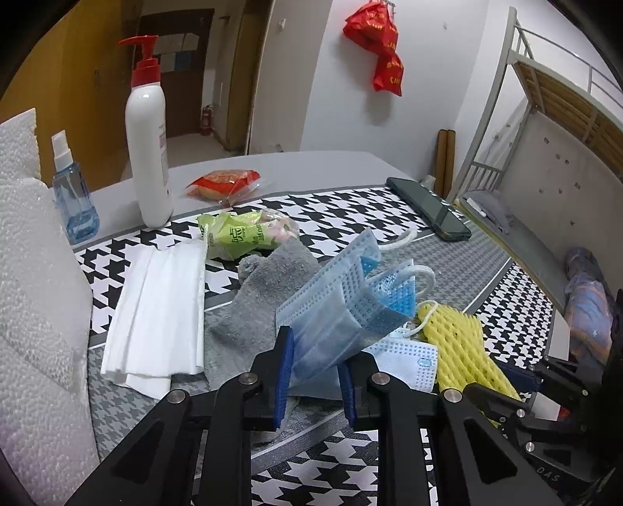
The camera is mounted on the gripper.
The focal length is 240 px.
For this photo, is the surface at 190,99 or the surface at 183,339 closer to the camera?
surface at 183,339
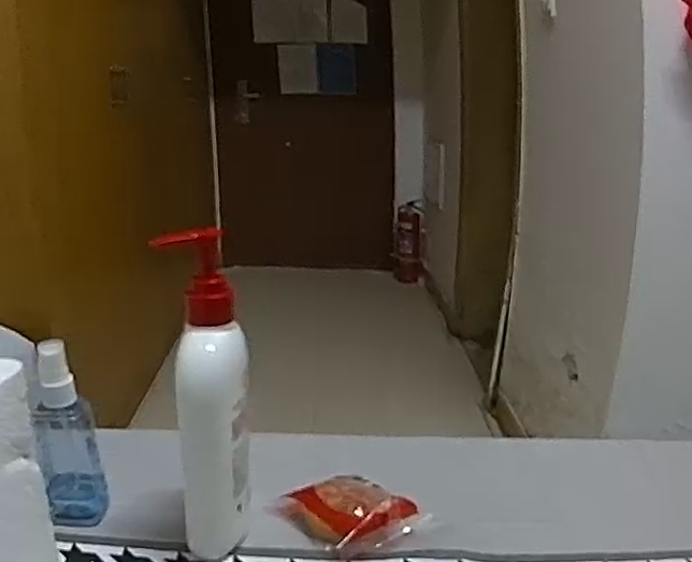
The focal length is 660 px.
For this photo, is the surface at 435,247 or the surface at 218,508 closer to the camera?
surface at 218,508
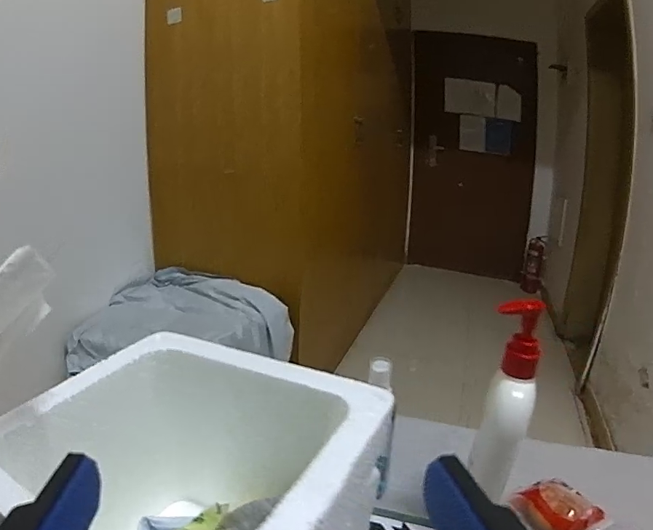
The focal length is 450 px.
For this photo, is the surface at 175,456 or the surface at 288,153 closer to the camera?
surface at 175,456
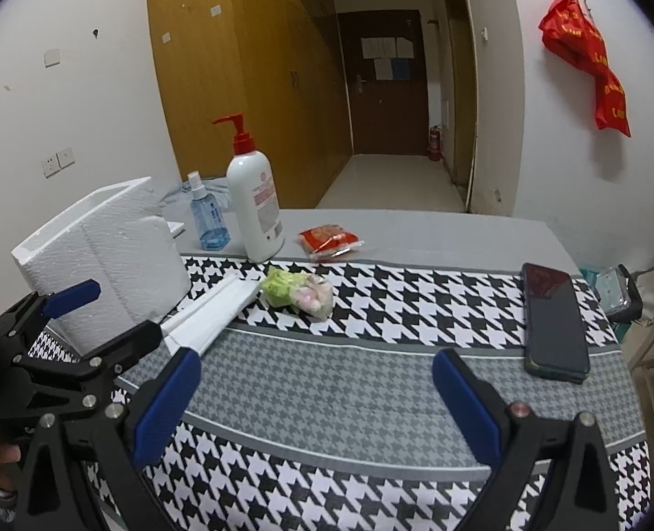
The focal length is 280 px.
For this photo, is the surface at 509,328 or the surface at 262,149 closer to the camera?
surface at 509,328
